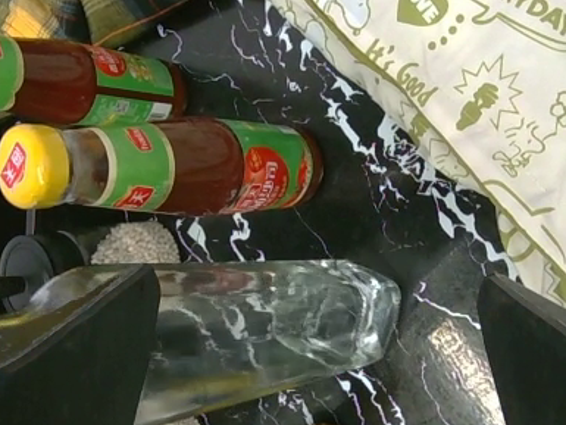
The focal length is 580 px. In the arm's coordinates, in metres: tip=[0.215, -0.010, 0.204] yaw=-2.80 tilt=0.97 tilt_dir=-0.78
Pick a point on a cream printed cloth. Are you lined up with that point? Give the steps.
Cream printed cloth: pixel (563, 18)
Spot straight below the gripper: (497, 238)
Gap right in the image ≈ 0.036 m
Gap up in the image ≈ 0.100 m
Image right, in the arm's axes = (cos(yaw), sin(yaw)) = (cos(-2.80), sin(-2.80)) = (-0.942, -0.335)
Image up, in the arm's axes = (-sin(yaw), cos(yaw)) = (0.335, -0.942)
Move = gap right × image right + gap up × image up = 0.036 × (-0.942, -0.335) + 0.100 × (0.335, -0.942) = (0.000, -0.106) m
New position = tip + move = (0.215, -0.010) + (0.000, -0.106) = (0.215, -0.116) m
Distance to move = √(0.000² + (-0.106)²) = 0.106 m
Lined up (within 0.02 m)? 0.106 ≥ 0.02, so no
